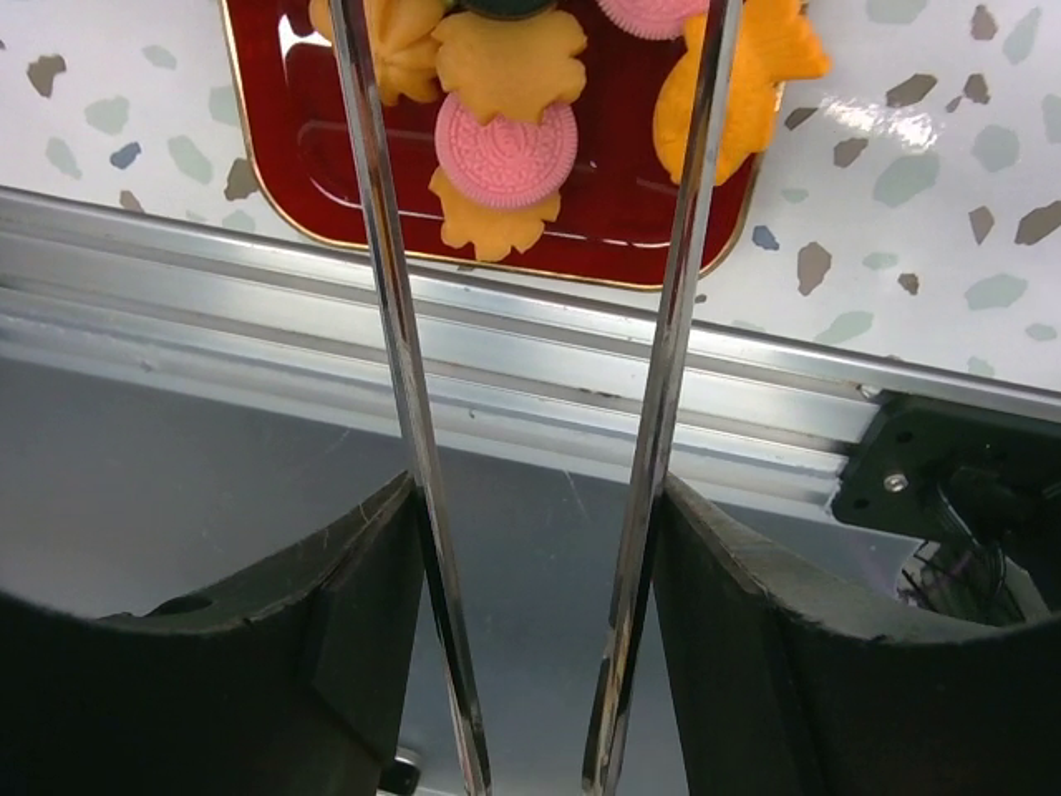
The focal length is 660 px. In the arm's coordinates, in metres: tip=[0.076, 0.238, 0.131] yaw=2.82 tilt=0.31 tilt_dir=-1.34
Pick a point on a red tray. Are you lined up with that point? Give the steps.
Red tray: pixel (609, 236)
Going straight down, the gripper lands at: (588, 291)
Offset right in the picture ≈ 0.006 m
Offset up in the picture ≈ 0.016 m
Picture right, in the arm's axes = (cos(yaw), sin(yaw)) = (cos(2.82), sin(2.82)) = (-0.949, 0.316)
Picture up, in the arm's axes = (-sin(yaw), cos(yaw)) = (-0.316, -0.949)
Move = offset right × picture right + offset up × picture up = 0.006 × (-0.949, 0.316) + 0.016 × (-0.316, -0.949) = (-0.011, -0.013) m
Goal = tip + move = (0.076, 0.238) + (-0.011, -0.013) = (0.065, 0.225) m
Length of the move = √((-0.011)² + (-0.013)²) = 0.017 m
Lined up (within 0.02 m)? 0.017 < 0.02, so yes
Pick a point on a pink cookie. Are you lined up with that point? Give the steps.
Pink cookie: pixel (506, 165)
Going straight down, the gripper lands at: (588, 291)
Offset right in the picture ≈ -0.025 m
Offset up in the picture ≈ 0.046 m
Picture right, in the arm's axes = (cos(yaw), sin(yaw)) = (cos(2.82), sin(2.82)) = (-0.949, 0.316)
Picture up, in the arm's axes = (-sin(yaw), cos(yaw)) = (-0.316, -0.949)
Move = offset right × picture right + offset up × picture up = -0.025 × (-0.949, 0.316) + 0.046 × (-0.316, -0.949) = (0.009, -0.052) m
Goal = tip + move = (0.076, 0.238) + (0.009, -0.052) = (0.085, 0.186) m
Length of the move = √(0.009² + (-0.052)²) = 0.053 m
Lined up (within 0.02 m)? 0.053 ≥ 0.02, so no
